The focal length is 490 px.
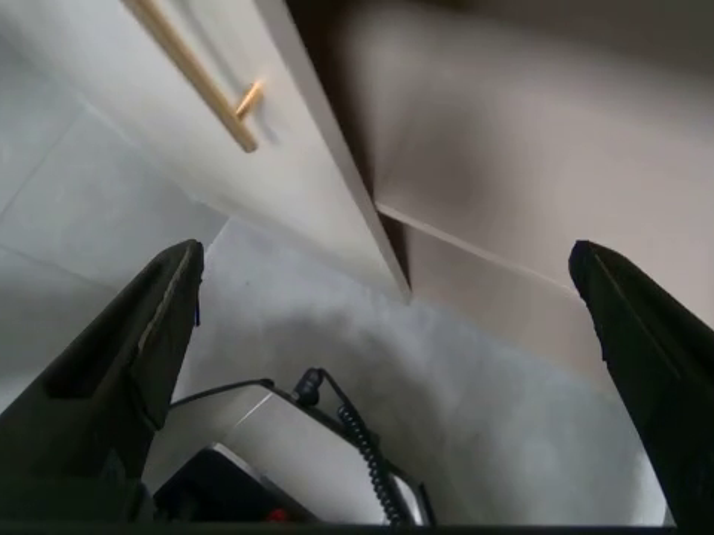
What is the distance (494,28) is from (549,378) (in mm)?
511

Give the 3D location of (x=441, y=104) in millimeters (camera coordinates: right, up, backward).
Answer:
(79, 154, -461)

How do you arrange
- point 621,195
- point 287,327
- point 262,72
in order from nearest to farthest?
point 262,72 → point 621,195 → point 287,327

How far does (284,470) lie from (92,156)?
48.9 centimetres

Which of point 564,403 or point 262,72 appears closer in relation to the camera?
point 262,72

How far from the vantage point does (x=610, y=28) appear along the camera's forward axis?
44.2cm

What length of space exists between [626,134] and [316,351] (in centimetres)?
58.6

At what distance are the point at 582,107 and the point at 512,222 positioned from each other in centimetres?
12.2

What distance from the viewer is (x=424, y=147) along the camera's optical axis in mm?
455

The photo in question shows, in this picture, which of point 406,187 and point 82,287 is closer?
point 406,187

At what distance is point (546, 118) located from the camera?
43.2 centimetres

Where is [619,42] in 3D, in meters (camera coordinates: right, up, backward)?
(0.235, 0.202, -0.437)

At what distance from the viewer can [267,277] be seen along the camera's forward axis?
0.905 meters

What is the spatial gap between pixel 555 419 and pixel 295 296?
468 mm

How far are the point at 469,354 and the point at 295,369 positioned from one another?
0.967 feet

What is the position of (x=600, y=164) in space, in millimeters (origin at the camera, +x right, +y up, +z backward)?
(203, 87, -409)

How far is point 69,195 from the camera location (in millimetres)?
657

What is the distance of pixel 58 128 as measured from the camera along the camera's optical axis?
603 mm

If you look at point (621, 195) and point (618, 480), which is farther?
point (618, 480)

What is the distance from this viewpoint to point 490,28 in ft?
1.539

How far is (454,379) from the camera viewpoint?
0.777 m

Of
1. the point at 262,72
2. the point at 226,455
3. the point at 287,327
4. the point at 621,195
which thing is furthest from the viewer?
the point at 287,327

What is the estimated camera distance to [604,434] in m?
0.706
